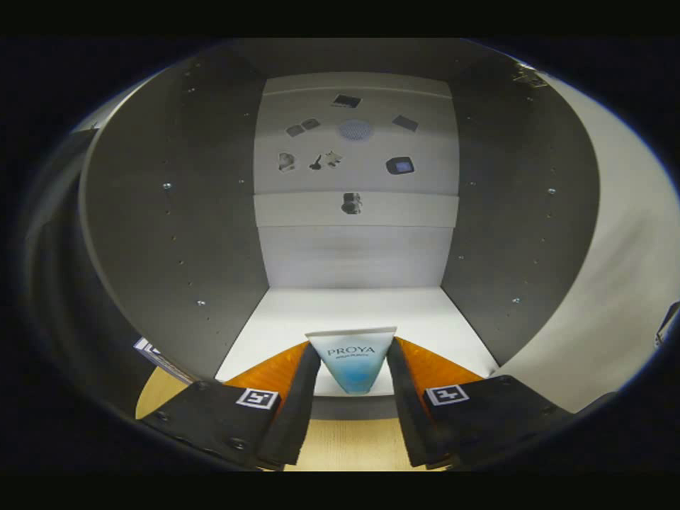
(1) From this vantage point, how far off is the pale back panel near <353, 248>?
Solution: 0.423 m
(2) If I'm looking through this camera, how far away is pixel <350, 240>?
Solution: 0.416 m
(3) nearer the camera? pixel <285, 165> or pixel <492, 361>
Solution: Pixel <492, 361>
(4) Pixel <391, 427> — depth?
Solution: 0.310 m
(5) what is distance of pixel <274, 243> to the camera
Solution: 0.423 m
